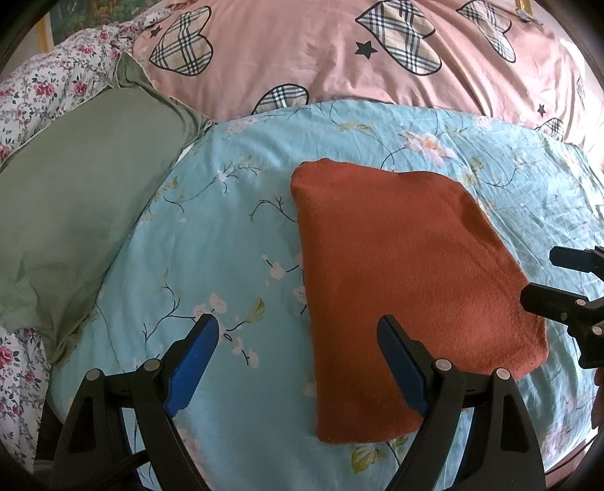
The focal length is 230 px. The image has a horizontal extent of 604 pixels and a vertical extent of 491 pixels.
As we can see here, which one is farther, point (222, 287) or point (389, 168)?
point (389, 168)

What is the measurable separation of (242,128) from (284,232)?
321mm

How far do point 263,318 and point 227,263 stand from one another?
9.2 cm

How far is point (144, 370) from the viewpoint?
0.220 feet

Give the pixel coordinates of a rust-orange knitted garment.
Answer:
(408,287)

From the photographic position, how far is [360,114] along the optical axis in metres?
0.429

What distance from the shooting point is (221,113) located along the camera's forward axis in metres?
0.501

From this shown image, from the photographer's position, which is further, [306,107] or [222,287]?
[306,107]

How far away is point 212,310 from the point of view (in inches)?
9.75

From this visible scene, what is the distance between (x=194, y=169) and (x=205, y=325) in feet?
1.352

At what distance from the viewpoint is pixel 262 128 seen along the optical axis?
447 mm

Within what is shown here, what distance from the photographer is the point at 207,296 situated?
0.853ft

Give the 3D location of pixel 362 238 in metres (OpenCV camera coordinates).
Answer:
(0.064, -0.015, 0.225)

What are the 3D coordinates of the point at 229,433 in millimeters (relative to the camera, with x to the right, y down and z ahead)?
(-62, 163, 159)

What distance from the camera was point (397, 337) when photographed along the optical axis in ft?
0.319

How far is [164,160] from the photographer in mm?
417

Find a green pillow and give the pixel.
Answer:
[76,204]

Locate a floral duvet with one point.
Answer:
[49, 87]

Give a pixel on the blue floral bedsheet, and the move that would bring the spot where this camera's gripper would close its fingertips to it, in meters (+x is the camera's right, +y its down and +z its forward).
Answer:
[227,234], offset (-0.098, -0.061, 0.184)

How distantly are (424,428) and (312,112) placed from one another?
544 mm

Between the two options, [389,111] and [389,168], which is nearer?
[389,168]
